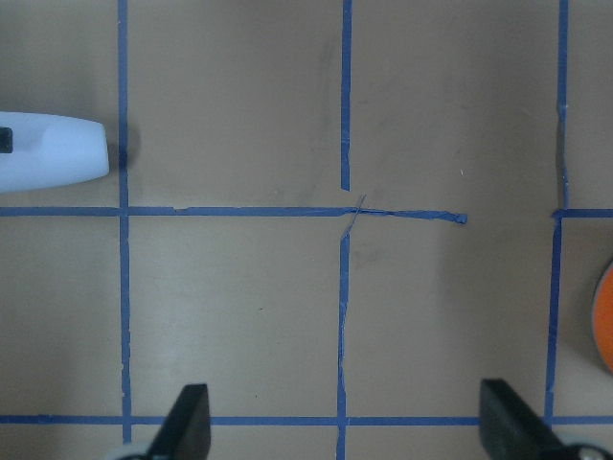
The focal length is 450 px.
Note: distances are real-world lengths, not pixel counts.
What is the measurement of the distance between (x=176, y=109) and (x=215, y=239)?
147 millimetres

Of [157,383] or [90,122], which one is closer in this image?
[90,122]

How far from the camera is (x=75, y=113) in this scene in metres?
0.484

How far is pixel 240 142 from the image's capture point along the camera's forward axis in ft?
1.595

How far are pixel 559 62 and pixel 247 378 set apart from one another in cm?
49.0

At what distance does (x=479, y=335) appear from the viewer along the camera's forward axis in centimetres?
50.1

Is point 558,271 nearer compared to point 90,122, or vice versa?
point 90,122

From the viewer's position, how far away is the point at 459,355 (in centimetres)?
50.2

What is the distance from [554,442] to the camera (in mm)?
111

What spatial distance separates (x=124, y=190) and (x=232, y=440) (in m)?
0.306

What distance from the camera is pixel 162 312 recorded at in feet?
1.628

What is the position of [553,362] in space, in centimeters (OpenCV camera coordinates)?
(27.9, 14.9, 50.4)

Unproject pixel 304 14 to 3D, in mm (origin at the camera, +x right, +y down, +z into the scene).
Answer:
(-4, -233, 479)

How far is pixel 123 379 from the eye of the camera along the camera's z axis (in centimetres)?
50.0

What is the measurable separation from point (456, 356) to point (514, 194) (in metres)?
0.192

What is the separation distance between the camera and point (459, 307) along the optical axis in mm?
499

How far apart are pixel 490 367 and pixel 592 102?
0.315m

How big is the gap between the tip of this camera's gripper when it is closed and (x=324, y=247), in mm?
335

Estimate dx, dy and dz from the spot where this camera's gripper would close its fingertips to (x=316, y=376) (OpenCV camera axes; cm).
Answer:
(-0.2, 10.5, 34.1)

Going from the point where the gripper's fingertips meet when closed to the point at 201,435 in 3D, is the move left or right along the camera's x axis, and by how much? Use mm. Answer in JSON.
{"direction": "left", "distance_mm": 45}

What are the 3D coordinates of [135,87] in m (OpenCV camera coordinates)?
(-0.187, -0.156, 0.482)

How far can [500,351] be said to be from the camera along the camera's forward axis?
502 millimetres

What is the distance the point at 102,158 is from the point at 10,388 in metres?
0.287

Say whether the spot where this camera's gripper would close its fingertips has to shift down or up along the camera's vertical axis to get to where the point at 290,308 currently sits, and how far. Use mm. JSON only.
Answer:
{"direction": "down", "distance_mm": 28}

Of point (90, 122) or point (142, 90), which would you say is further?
point (142, 90)
